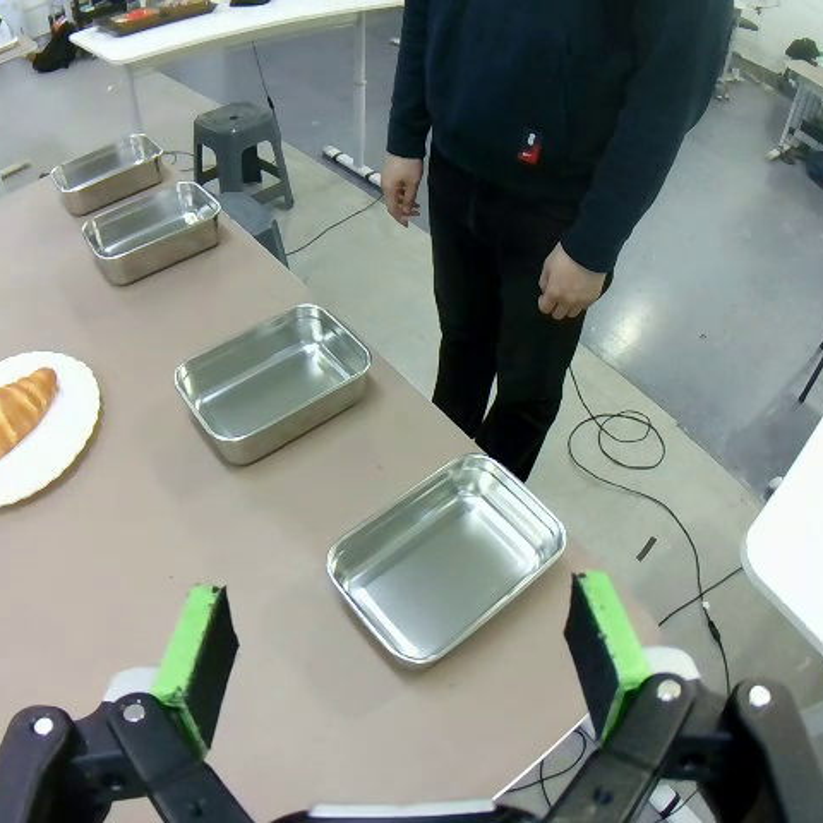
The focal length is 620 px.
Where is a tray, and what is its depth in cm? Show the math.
Position in the image: (448, 556)
Edges: (399, 499), (496, 612)
Size in pixels = sqrt((496 - 399)^2 + (612 - 499)^2) = 149 px
Actual size: about 13.2 cm
Distance from the camera = focal length * actual size / size in pixels = 620 * 13.2 / 149 = 54.9 cm
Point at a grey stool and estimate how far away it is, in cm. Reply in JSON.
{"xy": [232, 129], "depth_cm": 210.7}
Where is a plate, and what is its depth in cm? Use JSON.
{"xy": [55, 441], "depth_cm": 61.4}
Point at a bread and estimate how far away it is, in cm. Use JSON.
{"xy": [14, 407], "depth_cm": 61.1}
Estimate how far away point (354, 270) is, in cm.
224.6
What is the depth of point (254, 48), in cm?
391.5
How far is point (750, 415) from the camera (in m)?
1.778
